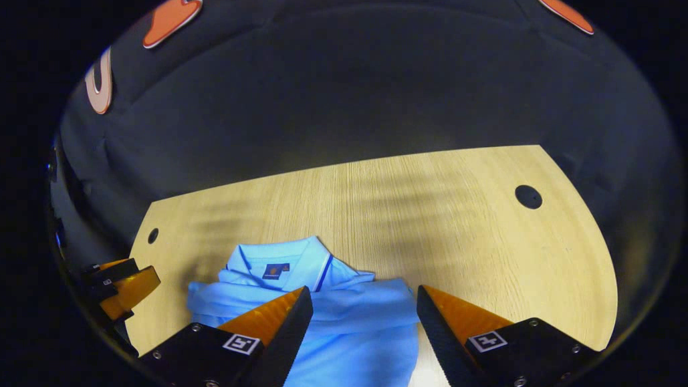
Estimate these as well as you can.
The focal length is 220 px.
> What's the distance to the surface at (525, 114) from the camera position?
9.9in
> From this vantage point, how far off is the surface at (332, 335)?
7.8in
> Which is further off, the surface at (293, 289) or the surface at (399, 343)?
the surface at (293, 289)
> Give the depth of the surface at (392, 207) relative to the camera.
12.9in
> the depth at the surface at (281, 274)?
10.9in
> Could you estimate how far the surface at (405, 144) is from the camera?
14.3in
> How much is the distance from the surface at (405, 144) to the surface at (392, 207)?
5.3in
